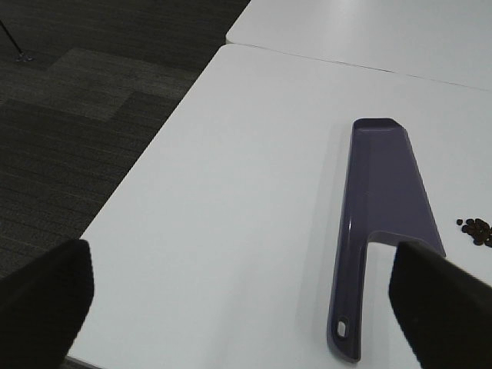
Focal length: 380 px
(1) Figure out the distance from the fingertips to the dustpan. Roughly is fine.
Solution: 37 centimeters
(2) How distant is the coffee bean from the gripper fingertips? Roughly is fine.
Solution: 41 centimeters
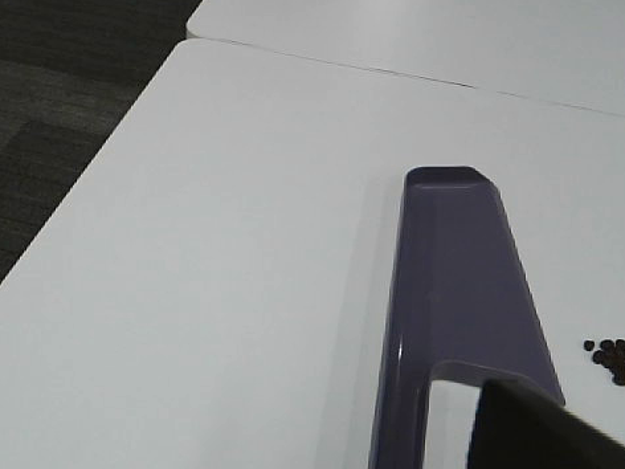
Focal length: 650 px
(3) Figure out the distance from the fingertips to the beans. Roughly is fine.
Solution: 42 centimeters
